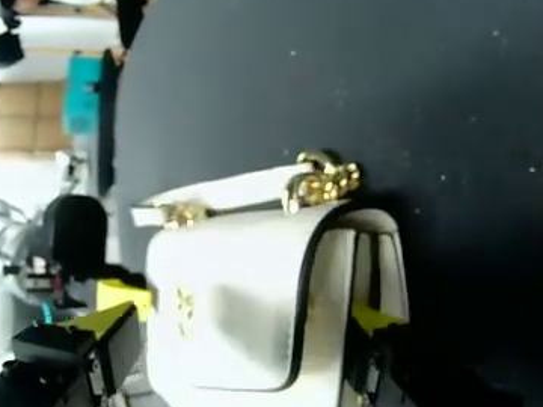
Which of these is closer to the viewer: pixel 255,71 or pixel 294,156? pixel 294,156
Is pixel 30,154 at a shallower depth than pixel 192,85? no
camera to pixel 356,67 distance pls around 12.6 cm
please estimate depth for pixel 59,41 around 256.1 cm
